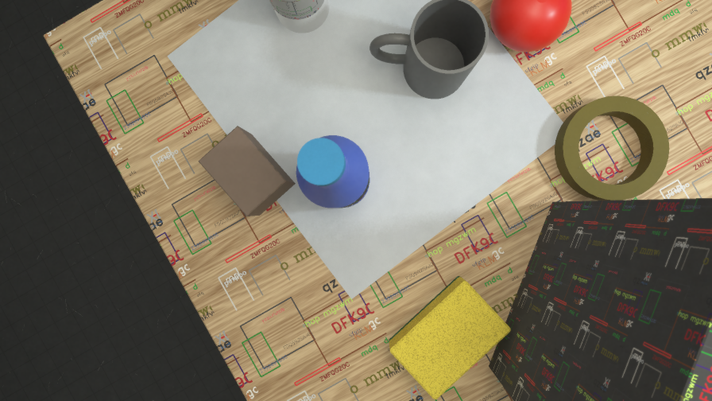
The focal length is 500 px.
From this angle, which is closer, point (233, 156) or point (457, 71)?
point (457, 71)

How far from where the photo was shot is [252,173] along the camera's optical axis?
487mm

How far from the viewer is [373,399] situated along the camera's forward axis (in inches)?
21.36

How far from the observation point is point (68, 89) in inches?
52.63

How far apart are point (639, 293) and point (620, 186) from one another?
0.738 ft

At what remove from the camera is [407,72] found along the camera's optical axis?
51.4 centimetres

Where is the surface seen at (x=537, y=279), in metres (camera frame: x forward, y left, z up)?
(0.495, -0.181, -0.079)

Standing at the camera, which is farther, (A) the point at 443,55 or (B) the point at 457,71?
(A) the point at 443,55

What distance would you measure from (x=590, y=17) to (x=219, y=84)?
413mm

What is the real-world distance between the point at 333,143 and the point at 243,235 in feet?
0.889

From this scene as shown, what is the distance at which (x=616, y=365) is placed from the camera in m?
0.314

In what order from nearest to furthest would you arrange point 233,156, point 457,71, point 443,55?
1. point 457,71
2. point 233,156
3. point 443,55

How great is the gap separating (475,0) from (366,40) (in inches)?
5.02

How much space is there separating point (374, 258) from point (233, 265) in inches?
6.18

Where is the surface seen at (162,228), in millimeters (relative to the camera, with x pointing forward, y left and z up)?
(552, 216, -31)

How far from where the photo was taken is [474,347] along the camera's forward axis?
19.73 inches

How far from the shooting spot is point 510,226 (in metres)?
0.540

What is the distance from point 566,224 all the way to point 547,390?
162 millimetres

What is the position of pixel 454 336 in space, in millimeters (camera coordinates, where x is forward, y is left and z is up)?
(502, -100, -138)

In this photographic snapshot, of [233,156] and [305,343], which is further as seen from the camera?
[305,343]

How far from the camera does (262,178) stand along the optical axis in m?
0.486

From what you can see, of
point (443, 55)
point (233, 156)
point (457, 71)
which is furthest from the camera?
point (443, 55)

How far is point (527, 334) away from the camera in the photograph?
18.45 inches
